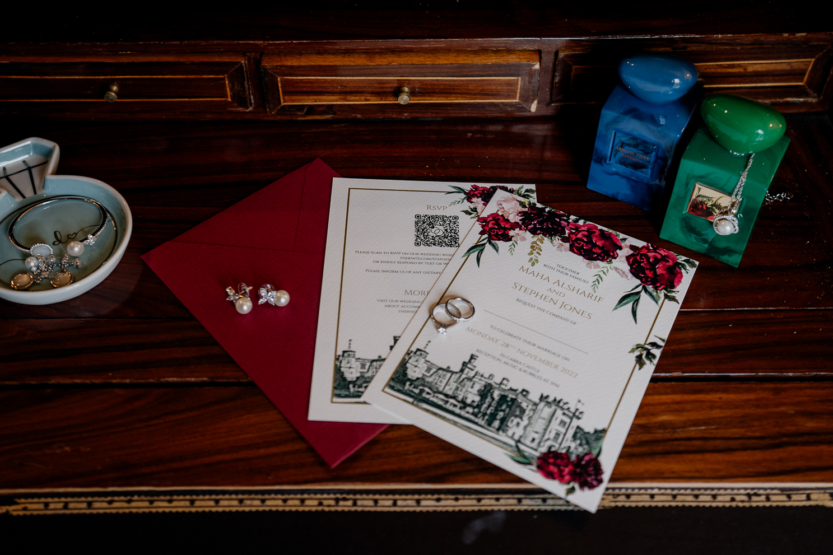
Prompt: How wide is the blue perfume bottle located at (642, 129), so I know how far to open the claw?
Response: 1.8 in.

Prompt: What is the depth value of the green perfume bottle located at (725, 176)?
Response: 18.7 in.

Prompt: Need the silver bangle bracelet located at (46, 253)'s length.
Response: 2.7 in.

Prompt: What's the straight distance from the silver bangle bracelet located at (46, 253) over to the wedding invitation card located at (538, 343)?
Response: 11.0 in.

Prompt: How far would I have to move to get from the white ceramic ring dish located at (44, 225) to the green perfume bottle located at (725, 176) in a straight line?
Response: 15.2 in.

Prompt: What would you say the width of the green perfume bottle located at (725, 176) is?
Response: 1.9 in.

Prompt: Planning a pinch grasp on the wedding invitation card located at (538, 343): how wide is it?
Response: 5.8 in.

